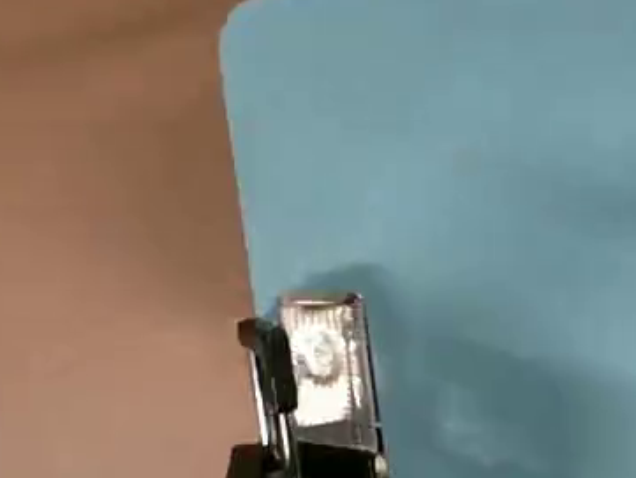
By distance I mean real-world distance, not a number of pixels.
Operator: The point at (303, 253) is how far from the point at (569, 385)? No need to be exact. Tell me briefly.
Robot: Approximately 67 mm.
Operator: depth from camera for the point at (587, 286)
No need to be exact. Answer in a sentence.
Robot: The camera is 149 mm from the point at (587, 286).
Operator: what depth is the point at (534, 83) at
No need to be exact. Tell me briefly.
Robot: 147 mm, roughly.
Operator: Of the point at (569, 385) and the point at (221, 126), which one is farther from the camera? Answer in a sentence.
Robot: I'd go with the point at (221, 126).
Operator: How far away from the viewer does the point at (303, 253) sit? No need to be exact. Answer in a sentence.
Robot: The point at (303, 253) sits about 163 mm away.
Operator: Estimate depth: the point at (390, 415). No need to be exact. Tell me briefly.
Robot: Depth: 158 mm.
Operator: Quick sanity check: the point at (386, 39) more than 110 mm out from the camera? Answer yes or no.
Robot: yes
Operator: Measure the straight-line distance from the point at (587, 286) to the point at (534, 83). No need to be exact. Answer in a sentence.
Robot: It comes to 46 mm.
